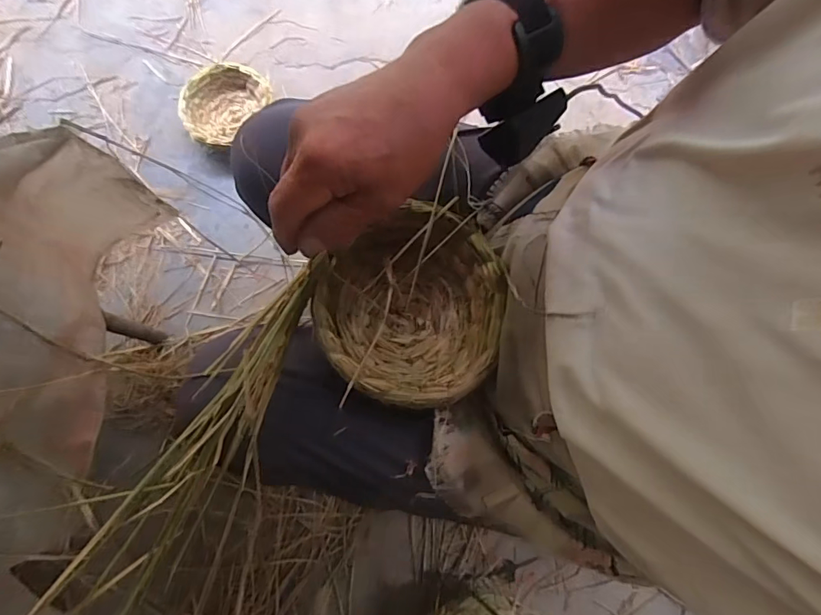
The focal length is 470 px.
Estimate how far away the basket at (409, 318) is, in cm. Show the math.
Opposite edges: (411, 200), (411, 408)
Physical span ≈ 18.3 cm
Span in the image = 408 - 200 = 208 px
Depth = focal length × physical span / span in the image = 470 × 18.3 / 208 = 41.4 cm
